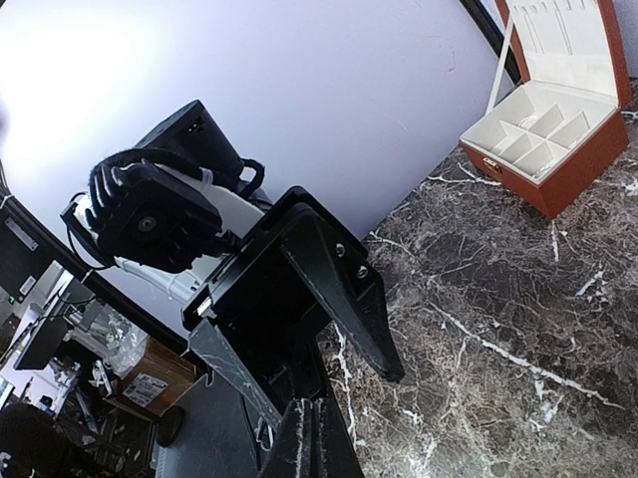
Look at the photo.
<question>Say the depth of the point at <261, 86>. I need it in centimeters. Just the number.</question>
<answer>58.5</answer>
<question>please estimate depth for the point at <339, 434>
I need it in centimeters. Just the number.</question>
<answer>7.2</answer>
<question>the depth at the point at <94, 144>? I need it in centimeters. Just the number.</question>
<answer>55.5</answer>
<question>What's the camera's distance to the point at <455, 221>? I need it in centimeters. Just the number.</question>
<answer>49.9</answer>
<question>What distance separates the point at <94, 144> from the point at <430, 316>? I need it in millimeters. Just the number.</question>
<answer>654</answer>
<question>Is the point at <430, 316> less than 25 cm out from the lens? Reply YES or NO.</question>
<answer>NO</answer>
